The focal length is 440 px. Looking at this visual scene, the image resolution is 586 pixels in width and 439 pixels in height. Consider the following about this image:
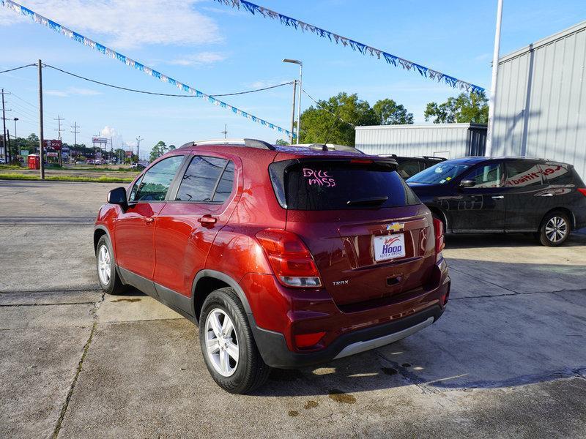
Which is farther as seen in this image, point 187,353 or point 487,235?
point 487,235

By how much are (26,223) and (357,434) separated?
935cm

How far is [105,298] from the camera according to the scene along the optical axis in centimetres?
490

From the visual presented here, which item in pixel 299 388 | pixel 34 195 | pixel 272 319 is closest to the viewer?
pixel 272 319

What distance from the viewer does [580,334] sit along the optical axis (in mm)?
4195

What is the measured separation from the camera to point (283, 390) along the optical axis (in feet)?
9.99

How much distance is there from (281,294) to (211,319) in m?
0.80

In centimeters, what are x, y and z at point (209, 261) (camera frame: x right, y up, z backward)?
(-58, -29, -303)

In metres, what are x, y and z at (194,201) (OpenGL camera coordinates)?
(-0.77, 0.14, -3.46)

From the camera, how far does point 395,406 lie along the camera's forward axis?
2.88 m

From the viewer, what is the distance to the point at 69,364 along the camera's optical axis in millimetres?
3312

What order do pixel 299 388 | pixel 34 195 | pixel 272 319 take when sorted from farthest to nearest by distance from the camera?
pixel 34 195
pixel 299 388
pixel 272 319

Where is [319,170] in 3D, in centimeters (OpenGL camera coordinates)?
(18, 32, -291)

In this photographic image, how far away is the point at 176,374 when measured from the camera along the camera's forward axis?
3217mm

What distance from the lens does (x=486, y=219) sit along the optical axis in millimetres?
8125

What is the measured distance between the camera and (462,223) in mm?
8023

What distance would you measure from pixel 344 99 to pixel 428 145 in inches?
1172

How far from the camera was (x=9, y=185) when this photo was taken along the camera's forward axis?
21.0 metres

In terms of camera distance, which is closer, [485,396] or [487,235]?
[485,396]

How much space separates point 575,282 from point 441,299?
3.93 meters

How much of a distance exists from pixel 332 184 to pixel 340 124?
42.4m

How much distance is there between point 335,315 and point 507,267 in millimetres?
5190

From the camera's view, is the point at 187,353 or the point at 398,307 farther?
the point at 187,353
